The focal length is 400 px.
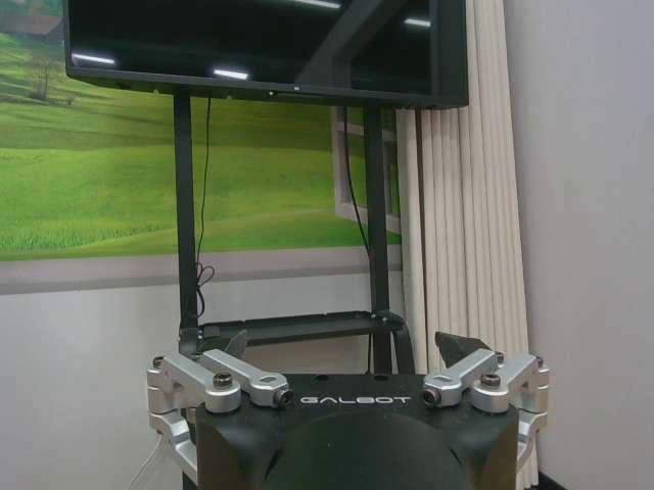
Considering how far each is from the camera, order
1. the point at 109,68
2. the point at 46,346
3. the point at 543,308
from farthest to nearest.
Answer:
the point at 543,308 > the point at 46,346 > the point at 109,68

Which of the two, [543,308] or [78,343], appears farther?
[543,308]

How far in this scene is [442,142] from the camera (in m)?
1.142

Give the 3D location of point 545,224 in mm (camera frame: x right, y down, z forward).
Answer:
(645, -71, 1147)

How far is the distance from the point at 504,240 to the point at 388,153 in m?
0.436

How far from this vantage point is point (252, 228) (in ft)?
3.754

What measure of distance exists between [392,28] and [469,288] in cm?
73.6

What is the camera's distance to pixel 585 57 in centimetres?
100.3

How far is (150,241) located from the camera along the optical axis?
1073 mm

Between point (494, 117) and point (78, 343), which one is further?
point (494, 117)

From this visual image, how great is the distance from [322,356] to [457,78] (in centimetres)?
87.2

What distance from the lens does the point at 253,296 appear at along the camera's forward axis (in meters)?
1.146

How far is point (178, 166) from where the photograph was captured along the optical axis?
95.5 centimetres

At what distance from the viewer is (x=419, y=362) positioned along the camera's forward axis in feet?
3.714

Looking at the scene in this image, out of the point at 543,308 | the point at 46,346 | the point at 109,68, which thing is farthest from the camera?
the point at 543,308

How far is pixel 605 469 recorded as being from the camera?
1019 mm

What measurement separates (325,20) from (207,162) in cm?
47.7

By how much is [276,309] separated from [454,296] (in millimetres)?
515

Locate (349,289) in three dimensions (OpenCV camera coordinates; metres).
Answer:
(0.085, 0.125, 1.221)

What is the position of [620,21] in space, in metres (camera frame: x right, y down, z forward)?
(0.696, -0.530, 0.920)

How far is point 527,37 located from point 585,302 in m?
0.782

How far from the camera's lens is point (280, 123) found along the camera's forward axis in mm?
1161
